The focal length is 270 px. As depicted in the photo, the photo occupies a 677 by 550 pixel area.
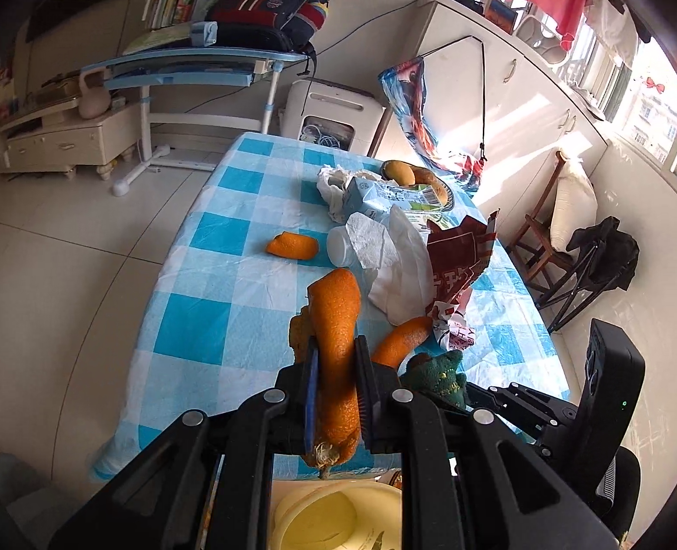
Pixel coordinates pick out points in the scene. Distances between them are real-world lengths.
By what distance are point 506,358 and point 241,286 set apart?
0.296 meters

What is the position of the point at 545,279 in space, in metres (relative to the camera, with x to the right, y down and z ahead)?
(1.169, 0.025, 1.181)

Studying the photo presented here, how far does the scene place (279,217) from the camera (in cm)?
30.3

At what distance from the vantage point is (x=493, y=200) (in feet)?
3.716

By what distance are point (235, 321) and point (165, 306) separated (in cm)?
6.2

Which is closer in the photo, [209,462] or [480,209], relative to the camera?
[209,462]

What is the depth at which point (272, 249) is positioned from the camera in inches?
9.94

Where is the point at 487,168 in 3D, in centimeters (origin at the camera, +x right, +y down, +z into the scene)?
(67.6, -48.2, 100.4)

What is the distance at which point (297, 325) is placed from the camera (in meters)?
0.133

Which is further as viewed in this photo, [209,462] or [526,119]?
[526,119]

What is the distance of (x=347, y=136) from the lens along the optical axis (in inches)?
37.46

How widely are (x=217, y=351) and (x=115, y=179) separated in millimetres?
1244

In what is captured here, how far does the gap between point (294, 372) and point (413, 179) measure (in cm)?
43.0

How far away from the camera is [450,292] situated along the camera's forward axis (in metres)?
0.230

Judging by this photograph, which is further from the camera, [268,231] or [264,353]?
[268,231]

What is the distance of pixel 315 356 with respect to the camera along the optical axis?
10.4 cm

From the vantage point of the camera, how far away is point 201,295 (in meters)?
0.205

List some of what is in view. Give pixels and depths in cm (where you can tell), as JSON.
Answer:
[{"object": "yellow bin", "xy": [335, 520]}, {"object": "long orange peel", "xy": [338, 342], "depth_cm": 11.1}]
